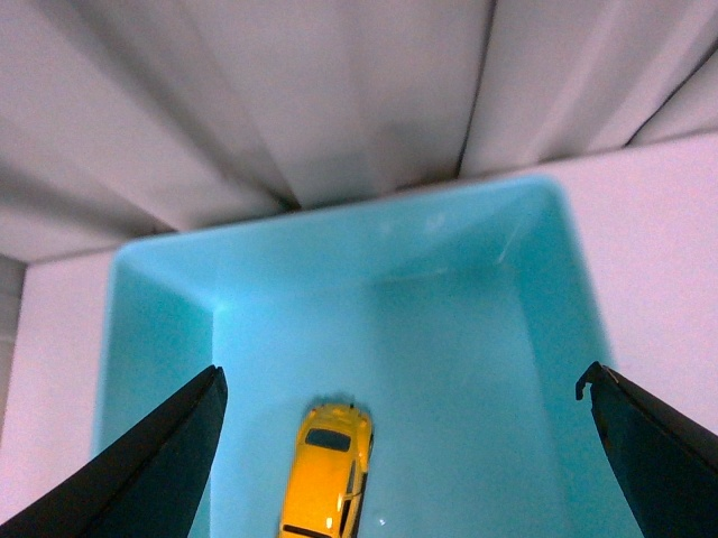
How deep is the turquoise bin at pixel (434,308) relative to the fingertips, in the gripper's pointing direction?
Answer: Ignoring sideways offset, the turquoise bin at pixel (434,308) is ahead of the fingertips along the approach axis by 0.179 metres.
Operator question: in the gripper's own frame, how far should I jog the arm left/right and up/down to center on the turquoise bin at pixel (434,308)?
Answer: The in-plane displacement from the gripper axis to the turquoise bin at pixel (434,308) amounts to 0.044 metres to the right and 0.105 metres down.
